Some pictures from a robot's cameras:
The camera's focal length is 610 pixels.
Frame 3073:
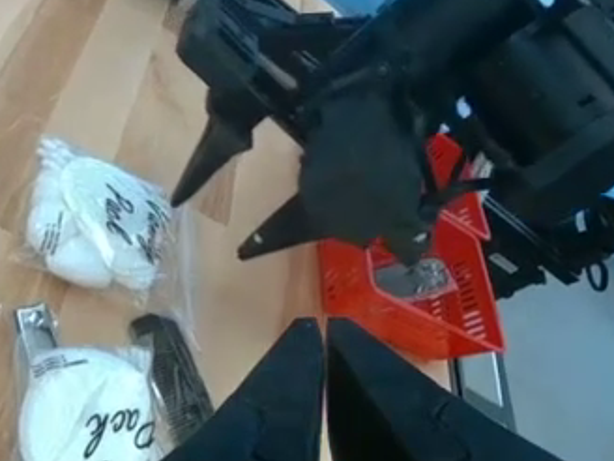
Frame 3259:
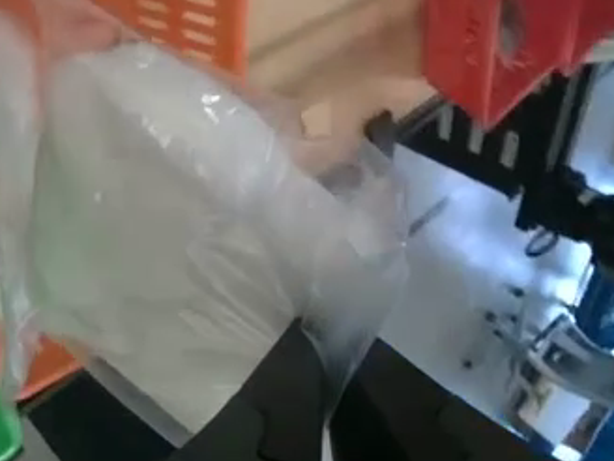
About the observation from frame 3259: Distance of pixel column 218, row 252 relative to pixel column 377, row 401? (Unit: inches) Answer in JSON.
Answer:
{"result_in": 1.7}
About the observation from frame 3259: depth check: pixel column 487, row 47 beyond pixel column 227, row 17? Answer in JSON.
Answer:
{"result": true}
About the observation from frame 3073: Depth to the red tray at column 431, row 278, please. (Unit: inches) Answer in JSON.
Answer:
{"result_in": 20.2}
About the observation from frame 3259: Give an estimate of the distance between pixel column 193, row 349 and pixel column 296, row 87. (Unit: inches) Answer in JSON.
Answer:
{"result_in": 10.1}
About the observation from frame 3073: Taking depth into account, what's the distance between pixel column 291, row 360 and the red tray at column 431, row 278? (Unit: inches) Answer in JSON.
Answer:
{"result_in": 17.4}
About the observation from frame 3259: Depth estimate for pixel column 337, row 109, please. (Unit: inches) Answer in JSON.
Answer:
{"result_in": 15.2}
